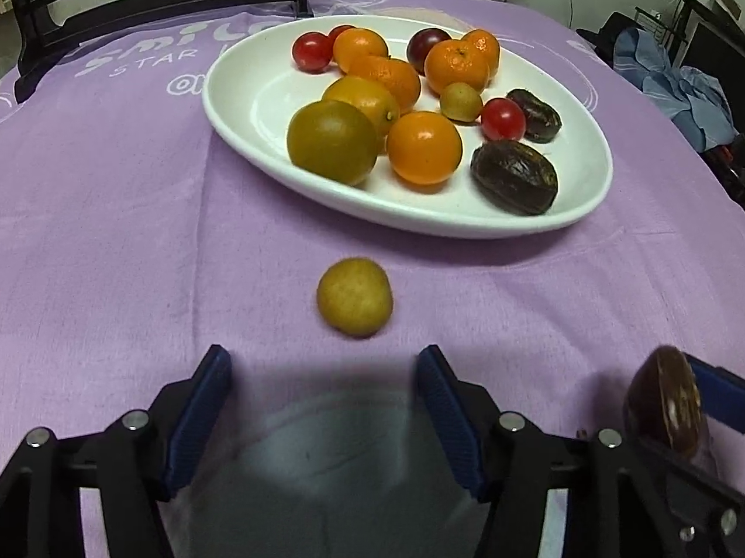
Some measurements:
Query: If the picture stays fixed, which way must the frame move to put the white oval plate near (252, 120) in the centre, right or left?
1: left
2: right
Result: 1
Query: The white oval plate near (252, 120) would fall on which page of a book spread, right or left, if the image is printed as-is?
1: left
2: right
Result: 1
